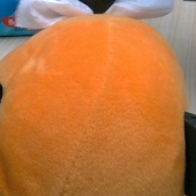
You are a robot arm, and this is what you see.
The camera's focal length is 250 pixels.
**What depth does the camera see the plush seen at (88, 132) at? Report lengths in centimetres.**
6.5

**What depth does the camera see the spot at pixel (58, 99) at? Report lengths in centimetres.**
6.8

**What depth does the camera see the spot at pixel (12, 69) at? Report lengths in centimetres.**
8.3

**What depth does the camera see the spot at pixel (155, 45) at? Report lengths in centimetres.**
8.7

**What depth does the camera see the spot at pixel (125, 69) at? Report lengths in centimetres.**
7.4

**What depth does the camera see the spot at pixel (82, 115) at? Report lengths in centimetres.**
6.6

